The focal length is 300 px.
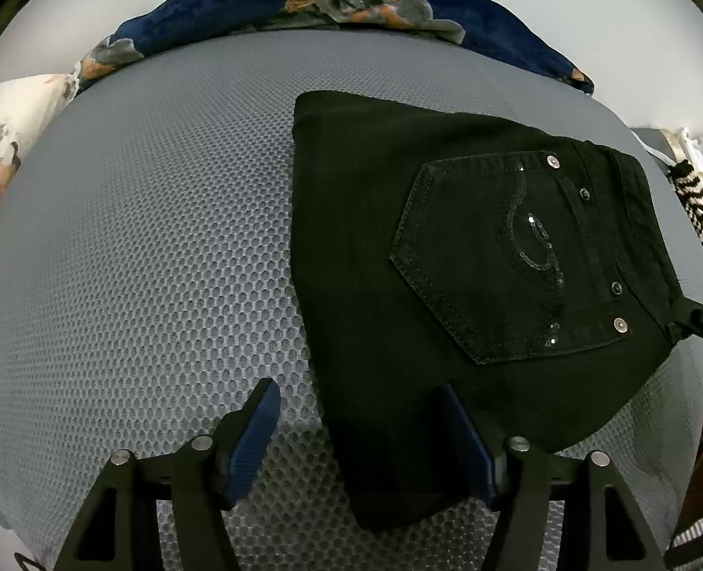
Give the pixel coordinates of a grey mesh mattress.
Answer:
[138, 267]

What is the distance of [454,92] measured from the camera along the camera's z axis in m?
0.27

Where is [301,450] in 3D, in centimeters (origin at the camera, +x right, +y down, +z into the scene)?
(-2.1, 6.7, 10.7)

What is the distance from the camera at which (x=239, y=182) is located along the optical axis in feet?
0.56

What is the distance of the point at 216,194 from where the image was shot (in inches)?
6.52

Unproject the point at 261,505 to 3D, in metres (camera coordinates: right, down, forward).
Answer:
(-0.038, 0.089, 0.094)

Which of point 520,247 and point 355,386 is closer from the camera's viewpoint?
point 355,386

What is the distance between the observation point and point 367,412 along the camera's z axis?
111 mm

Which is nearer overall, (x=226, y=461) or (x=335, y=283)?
(x=226, y=461)

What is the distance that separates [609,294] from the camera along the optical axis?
133 mm

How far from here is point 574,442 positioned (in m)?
0.11

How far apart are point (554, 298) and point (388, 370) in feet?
0.32

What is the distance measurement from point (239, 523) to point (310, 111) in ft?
0.76

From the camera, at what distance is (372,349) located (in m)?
0.12

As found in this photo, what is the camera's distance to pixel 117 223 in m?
0.15

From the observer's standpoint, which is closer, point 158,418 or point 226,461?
point 226,461

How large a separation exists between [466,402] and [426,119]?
162 millimetres

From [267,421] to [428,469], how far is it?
0.07m

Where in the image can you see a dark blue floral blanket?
(357, 0)
